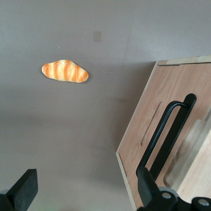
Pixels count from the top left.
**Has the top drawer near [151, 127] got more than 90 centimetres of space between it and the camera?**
no

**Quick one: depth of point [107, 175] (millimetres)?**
617 millimetres

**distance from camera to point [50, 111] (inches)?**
21.4 inches

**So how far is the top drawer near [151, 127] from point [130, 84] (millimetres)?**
184 millimetres

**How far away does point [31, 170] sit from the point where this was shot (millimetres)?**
137 millimetres

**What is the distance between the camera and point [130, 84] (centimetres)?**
55.1 centimetres

